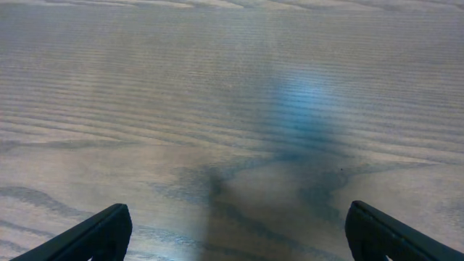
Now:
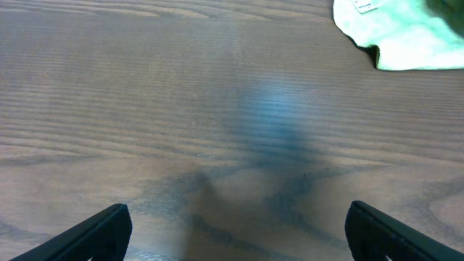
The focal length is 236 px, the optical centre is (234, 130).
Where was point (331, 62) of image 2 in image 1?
[373, 53]
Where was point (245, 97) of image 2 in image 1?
[280, 88]
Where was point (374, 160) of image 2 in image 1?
[419, 158]
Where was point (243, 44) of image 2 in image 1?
[279, 35]
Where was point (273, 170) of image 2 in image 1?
[309, 163]
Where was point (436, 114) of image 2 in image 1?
out of view
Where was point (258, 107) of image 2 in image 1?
[294, 99]
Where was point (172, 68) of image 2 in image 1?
[208, 59]
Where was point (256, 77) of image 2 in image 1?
[292, 69]
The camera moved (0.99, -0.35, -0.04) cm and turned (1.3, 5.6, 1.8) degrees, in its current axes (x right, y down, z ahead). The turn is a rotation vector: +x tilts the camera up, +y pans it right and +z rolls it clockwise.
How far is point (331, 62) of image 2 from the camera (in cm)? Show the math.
In image 1: (373, 53)
Lens distortion: small
Corrected for the turn = (373, 53) rotated by (-1.3, -5.6, -1.8) degrees = (340, 59)
Disparity in x = 340 − 331 = 9 px, too small to triangulate
Estimated depth ≈ 25.2 cm
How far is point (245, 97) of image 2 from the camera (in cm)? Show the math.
In image 1: (280, 88)
Lens distortion: small
Corrected for the turn = (280, 88) rotated by (-1.3, -5.6, -1.8) degrees = (255, 93)
Disparity in x = 255 − 245 = 10 px
Pixels from centre = 255 − 234 = 21 px
Depth = (focal length × move right − pixels from centre × move ahead) / disparity = (236 × 0.99 − 21 × (-0.04)) / 10 = (233.64 − (-0.84)) / 10 = 234.48 / 10 = 23.4 cm
